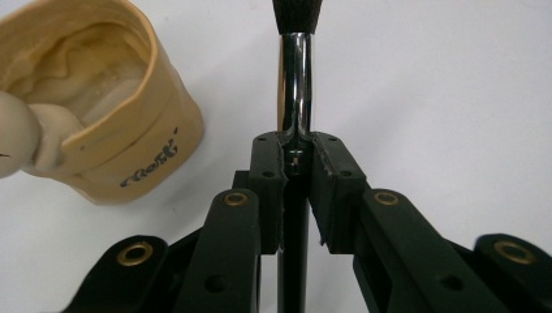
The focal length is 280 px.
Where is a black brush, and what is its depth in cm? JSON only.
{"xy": [301, 22], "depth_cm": 8.0}
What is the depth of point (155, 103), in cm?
11.3
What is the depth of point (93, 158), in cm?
10.7
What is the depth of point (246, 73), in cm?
18.5
